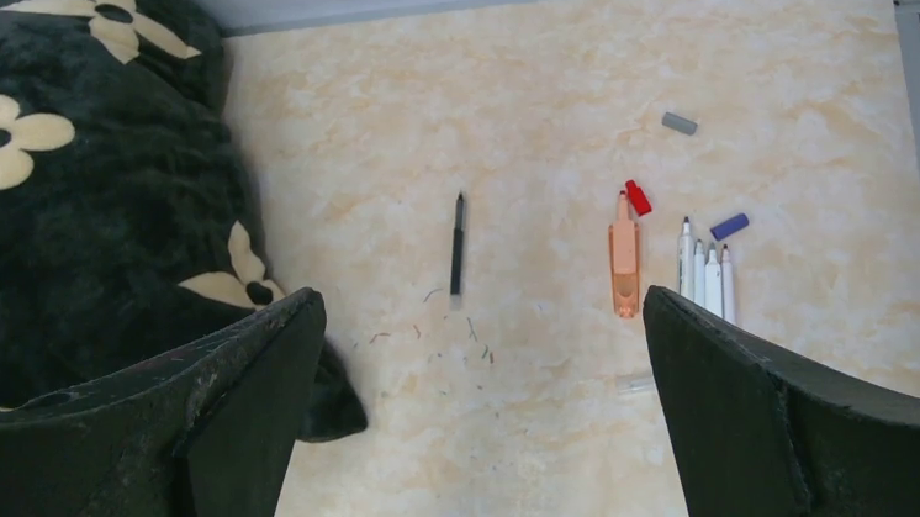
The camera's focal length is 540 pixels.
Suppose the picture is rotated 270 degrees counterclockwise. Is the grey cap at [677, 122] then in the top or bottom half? bottom
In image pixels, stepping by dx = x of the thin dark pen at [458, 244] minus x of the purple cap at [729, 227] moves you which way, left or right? left
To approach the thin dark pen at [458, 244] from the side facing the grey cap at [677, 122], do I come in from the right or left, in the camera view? right
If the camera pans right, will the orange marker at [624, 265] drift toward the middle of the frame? yes
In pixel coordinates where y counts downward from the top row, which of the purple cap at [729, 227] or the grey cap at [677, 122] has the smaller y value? the grey cap
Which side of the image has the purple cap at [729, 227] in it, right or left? right
